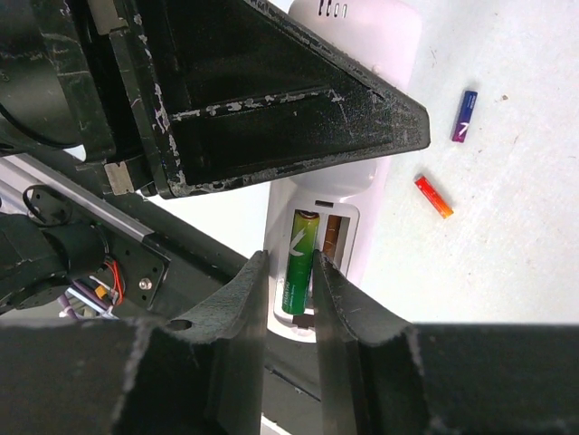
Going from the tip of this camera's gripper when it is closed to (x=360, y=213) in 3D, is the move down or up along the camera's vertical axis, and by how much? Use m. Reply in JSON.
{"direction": "up", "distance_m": 0.019}

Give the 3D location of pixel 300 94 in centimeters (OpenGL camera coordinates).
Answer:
(0.2, 3.9, -10.9)

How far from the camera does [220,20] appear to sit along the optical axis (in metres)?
0.103

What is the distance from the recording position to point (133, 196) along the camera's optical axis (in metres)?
0.415

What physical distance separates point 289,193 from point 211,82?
1.89 inches

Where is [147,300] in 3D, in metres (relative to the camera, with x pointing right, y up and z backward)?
(-0.172, -0.095, -0.417)

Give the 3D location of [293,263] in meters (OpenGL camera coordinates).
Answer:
(0.000, -0.017, -0.143)

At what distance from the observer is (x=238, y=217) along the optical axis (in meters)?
0.380

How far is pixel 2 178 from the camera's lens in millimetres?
447

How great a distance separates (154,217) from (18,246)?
0.439 ft

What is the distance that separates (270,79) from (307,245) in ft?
0.207

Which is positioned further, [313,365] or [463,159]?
[313,365]

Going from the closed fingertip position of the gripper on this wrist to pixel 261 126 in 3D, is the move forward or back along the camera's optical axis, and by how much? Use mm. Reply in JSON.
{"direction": "back", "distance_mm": 37}

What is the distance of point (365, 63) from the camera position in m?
0.115

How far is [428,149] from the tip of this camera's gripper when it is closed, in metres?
0.224

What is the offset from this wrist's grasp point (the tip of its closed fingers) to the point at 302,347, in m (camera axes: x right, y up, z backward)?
(0.011, -0.122, -0.235)

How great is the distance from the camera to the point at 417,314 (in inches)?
13.66

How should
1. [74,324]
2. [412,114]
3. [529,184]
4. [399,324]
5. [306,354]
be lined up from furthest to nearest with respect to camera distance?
[306,354] → [529,184] → [412,114] → [399,324] → [74,324]

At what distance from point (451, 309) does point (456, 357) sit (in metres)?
0.342

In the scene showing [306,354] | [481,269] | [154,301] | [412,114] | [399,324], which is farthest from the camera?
[154,301]

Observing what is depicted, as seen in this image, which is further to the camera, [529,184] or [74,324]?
[529,184]

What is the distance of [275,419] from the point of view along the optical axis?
1.336 ft

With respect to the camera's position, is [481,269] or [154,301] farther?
[154,301]

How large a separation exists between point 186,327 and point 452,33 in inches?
12.96

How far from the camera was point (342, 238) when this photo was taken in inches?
5.50

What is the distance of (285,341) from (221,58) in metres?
0.336

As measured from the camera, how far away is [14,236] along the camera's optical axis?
0.313 metres
